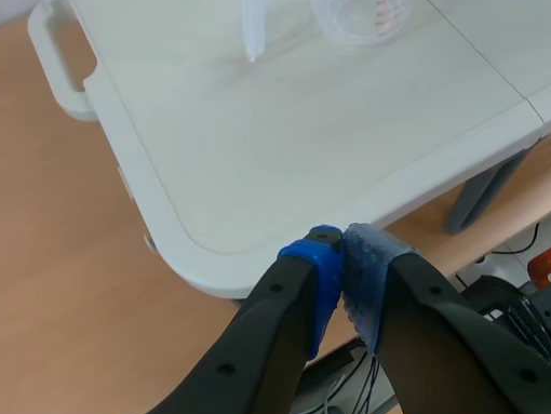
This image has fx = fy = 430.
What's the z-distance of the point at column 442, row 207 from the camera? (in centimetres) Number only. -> 50.8
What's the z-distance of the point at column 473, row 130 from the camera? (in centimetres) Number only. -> 29.0
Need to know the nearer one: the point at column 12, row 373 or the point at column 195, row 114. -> point at column 195, row 114
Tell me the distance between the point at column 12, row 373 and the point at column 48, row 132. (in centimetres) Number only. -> 33.4
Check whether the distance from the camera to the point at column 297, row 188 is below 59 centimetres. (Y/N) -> Y
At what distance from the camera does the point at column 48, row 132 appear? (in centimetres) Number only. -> 64.3
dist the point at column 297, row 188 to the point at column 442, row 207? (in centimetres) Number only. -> 28.9
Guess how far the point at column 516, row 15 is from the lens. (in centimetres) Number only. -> 32.4
